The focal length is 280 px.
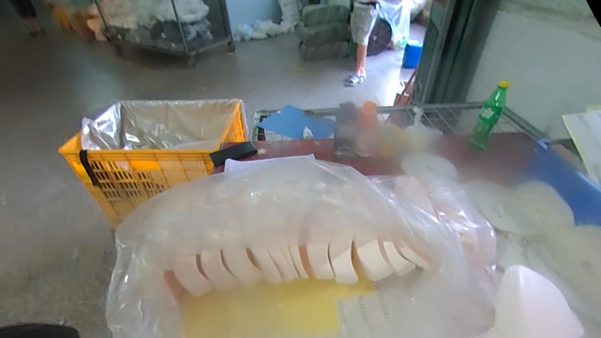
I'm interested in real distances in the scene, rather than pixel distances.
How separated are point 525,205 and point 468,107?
31.91 inches

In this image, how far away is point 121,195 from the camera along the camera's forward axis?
4.449 ft

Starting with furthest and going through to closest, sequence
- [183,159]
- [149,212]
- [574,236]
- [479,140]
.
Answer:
[183,159]
[479,140]
[574,236]
[149,212]

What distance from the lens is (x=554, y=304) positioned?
46.2cm

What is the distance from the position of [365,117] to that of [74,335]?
85.9 centimetres

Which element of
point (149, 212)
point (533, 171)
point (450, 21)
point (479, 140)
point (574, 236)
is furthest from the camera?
point (450, 21)

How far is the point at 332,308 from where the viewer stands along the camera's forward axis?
1.907 feet

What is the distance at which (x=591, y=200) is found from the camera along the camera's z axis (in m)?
0.640

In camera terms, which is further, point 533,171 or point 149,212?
point 533,171

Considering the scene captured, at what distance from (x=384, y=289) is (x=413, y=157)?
1.554 feet

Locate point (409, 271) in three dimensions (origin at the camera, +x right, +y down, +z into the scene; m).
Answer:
(0.244, 0.228, 0.617)

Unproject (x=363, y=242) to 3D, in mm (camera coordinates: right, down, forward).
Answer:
(138, 161, 603)

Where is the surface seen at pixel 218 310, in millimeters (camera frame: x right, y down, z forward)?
(-171, 294, 574)

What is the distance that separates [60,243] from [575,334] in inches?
101.46

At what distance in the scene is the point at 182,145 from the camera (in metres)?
1.342

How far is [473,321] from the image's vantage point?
547mm

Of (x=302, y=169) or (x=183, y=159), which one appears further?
(x=183, y=159)

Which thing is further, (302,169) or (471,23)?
(471,23)

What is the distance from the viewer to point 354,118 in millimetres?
957

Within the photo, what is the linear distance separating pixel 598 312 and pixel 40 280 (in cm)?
255.3

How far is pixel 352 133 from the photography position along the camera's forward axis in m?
0.977

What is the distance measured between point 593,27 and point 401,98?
1335 mm

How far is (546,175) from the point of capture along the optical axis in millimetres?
712
